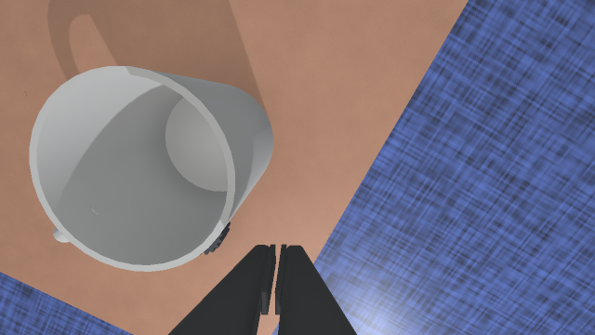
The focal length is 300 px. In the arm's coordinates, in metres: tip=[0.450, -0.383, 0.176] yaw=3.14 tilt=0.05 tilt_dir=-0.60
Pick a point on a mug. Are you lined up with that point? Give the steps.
Mug: at (146, 163)
Spot straight below the gripper: (294, 186)
Offset right in the image ≈ -0.094 m
Offset up in the image ≈ 0.024 m
Image right, in the arm's axes = (cos(yaw), sin(yaw)) = (cos(3.14), sin(3.14)) = (-1.000, 0.002)
Image up, in the arm's axes = (-sin(yaw), cos(yaw)) = (-0.002, -1.000)
Move = offset right × image right + offset up × image up = -0.094 × (-1.000, 0.002) + 0.024 × (-0.002, -1.000) = (0.094, -0.024) m
Target = tip + move = (0.450, -0.383) + (0.094, -0.024) = (0.544, -0.407) m
Distance to move = √(0.094² + (-0.024)²) = 0.097 m
Lined up (within 0.02 m)? 0.097 ≥ 0.02, so no
